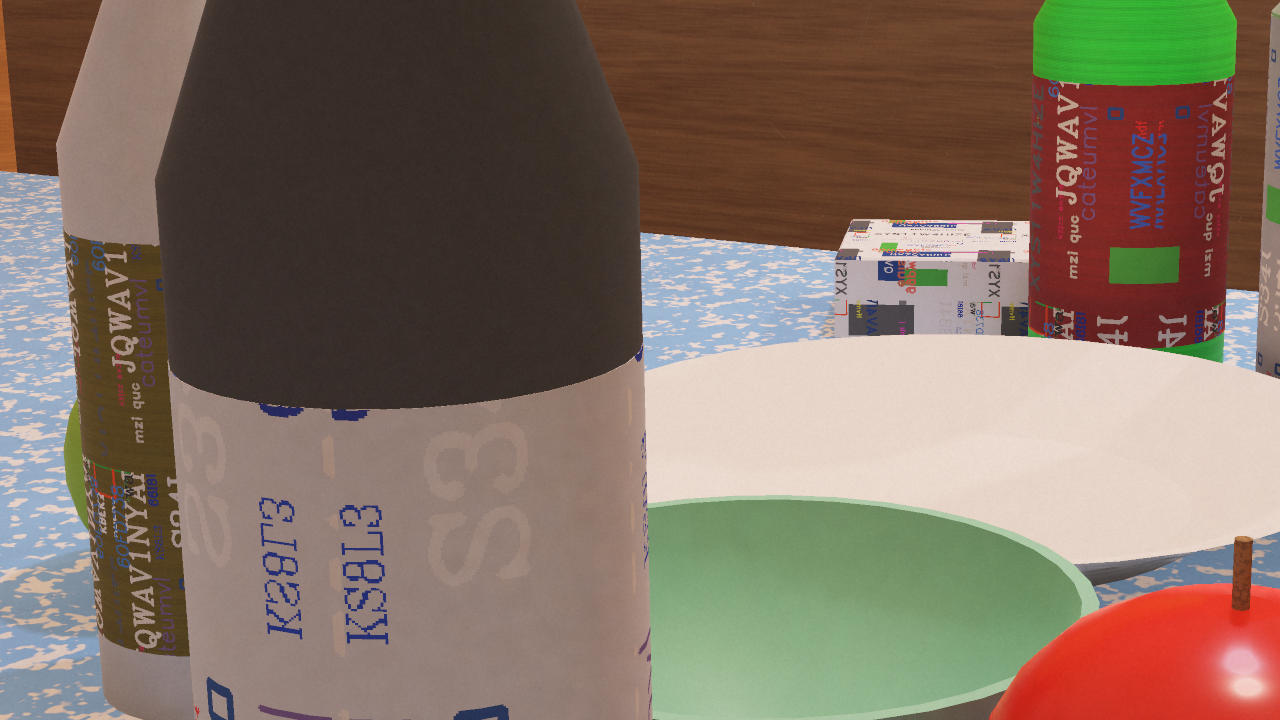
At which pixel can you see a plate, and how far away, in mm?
(984, 438), 640 mm

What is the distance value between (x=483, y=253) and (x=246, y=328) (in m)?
0.029

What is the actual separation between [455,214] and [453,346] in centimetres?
1.5

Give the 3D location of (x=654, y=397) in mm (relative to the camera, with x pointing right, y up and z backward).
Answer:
(4, -10, -637)

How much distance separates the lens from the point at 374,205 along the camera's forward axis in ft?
0.851

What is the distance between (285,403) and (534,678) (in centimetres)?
4.5

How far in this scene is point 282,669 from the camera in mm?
277

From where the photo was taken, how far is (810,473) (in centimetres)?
61.2

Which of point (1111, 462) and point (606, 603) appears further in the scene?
point (1111, 462)

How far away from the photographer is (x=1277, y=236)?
24.89 inches

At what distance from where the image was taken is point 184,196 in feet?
0.886

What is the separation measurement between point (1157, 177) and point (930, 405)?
98mm

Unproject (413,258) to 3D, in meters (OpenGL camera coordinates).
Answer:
(-0.026, 0.011, -0.261)

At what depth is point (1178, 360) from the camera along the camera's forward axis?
65.1 centimetres

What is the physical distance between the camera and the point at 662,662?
455mm

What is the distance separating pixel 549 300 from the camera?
269mm

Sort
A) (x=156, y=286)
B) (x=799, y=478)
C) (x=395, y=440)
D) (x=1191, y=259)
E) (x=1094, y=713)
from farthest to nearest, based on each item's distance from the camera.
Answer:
1. (x=1191, y=259)
2. (x=799, y=478)
3. (x=156, y=286)
4. (x=1094, y=713)
5. (x=395, y=440)

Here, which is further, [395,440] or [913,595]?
[913,595]
